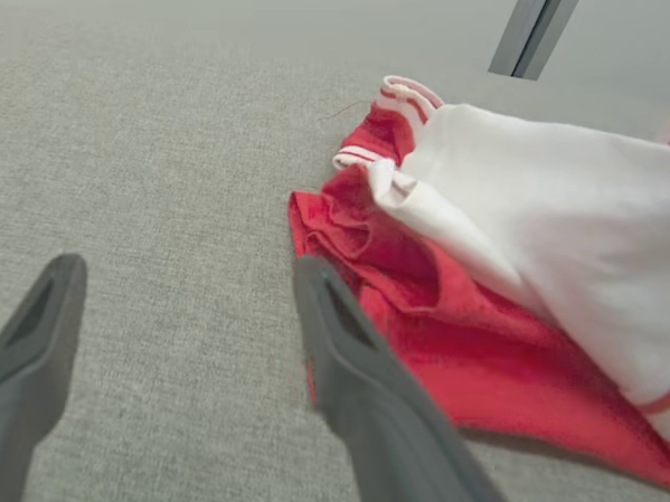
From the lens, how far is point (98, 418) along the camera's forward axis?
14.9 cm

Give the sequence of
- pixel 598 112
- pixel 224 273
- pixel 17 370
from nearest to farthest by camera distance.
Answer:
pixel 17 370 < pixel 224 273 < pixel 598 112

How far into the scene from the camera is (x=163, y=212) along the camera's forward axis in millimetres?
216

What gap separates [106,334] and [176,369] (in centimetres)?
2.6

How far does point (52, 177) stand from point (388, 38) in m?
0.56

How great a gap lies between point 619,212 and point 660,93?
0.69 m

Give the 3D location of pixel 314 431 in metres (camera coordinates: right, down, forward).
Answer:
(-0.006, 0.053, 0.164)

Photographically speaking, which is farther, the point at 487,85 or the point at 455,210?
the point at 487,85

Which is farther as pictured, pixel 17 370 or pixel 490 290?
pixel 490 290

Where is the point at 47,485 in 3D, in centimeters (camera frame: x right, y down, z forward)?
(-7.5, 6.3, 13.4)

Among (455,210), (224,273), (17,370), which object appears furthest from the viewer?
(224,273)

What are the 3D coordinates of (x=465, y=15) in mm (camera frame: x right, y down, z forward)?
(150, -277, 680)

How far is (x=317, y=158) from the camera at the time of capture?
27.0cm

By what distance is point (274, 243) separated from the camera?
217 millimetres

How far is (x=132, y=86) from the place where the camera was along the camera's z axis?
29.3 cm

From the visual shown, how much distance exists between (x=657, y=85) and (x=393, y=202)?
2.311 ft

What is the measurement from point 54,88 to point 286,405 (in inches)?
8.84

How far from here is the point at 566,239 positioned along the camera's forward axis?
0.17 m

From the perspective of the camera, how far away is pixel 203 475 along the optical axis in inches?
5.79

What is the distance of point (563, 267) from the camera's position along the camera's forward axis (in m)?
0.17

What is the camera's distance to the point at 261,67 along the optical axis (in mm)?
351

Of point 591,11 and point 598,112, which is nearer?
point 598,112
